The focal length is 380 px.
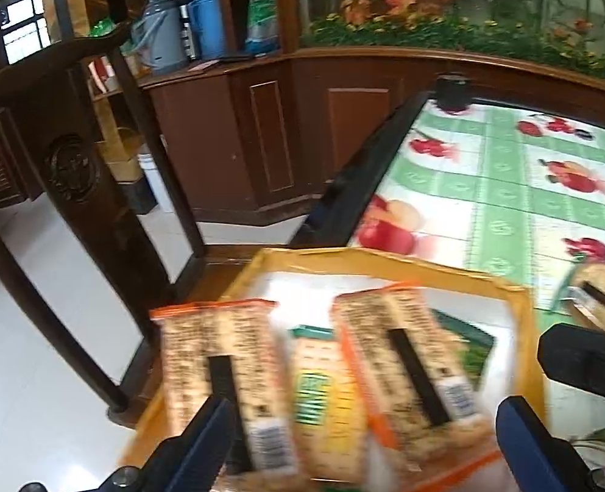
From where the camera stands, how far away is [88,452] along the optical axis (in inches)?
36.42

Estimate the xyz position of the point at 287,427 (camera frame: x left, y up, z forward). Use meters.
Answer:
(0.009, -0.077, 0.149)

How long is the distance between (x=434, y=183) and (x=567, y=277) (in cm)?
17.6

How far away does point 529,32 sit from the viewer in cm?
94.9

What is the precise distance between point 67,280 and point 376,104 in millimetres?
1646

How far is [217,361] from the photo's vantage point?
0.169 metres

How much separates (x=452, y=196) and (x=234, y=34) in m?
1.273

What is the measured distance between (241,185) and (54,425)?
1190 mm

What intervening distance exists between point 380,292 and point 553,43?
1278 millimetres

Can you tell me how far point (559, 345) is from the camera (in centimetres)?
9.0

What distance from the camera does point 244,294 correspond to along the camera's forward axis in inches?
9.43

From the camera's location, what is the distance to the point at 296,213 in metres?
1.655

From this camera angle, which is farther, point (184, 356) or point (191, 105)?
point (191, 105)

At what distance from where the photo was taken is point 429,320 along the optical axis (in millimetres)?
196

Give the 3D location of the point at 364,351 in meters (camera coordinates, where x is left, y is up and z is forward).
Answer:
(-0.030, -0.052, 0.178)

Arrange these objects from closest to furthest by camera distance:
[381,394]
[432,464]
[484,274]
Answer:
1. [432,464]
2. [381,394]
3. [484,274]

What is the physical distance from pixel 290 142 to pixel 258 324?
1.371m

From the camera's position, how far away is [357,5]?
44.19 inches

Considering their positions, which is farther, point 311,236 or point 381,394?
point 311,236

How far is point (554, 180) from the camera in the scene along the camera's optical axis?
0.369 m

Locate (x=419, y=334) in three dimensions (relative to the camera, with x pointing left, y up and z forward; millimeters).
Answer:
(-62, -46, 188)

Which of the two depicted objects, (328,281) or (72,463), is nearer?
(328,281)

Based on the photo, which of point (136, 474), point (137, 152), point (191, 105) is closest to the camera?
point (136, 474)
